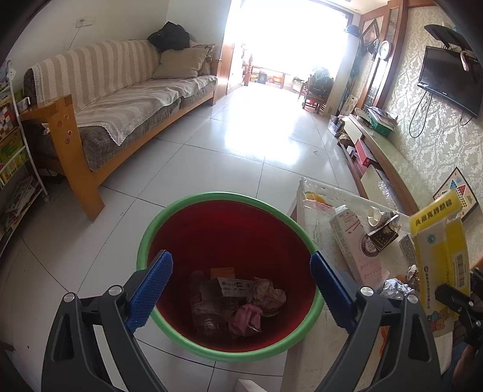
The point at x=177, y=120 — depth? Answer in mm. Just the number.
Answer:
1539
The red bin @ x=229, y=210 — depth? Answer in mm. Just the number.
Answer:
307
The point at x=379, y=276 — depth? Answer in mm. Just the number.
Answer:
224
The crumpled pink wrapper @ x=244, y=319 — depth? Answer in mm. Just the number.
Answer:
253
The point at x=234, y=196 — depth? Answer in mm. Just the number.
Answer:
298
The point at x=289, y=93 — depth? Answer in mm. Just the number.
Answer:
3650
